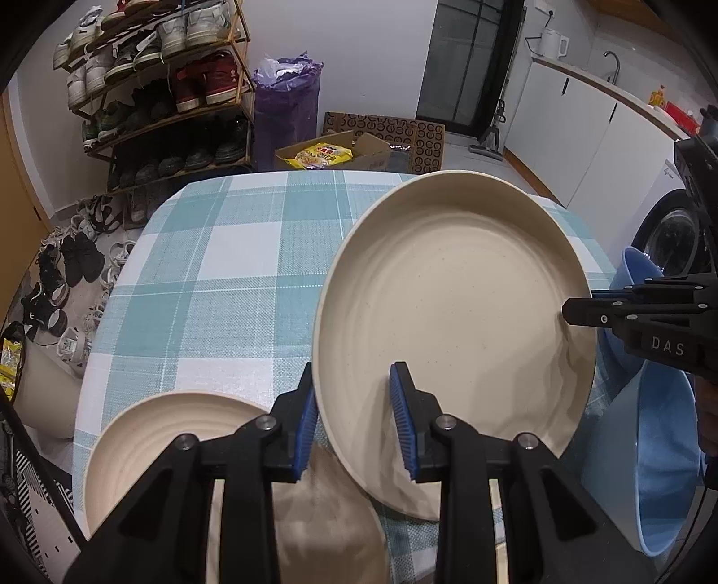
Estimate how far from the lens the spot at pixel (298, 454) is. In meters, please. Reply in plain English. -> From the viewpoint of this photo, the spot at pixel (298, 454) is 0.070m away.
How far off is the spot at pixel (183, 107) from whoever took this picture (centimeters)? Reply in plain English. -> In camera coordinates, the spot at pixel (183, 107) has a depth of 55.7cm.
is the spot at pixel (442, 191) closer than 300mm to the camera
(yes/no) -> Yes
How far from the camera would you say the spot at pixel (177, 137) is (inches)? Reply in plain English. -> The spot at pixel (177, 137) sits 28.3in from the camera.
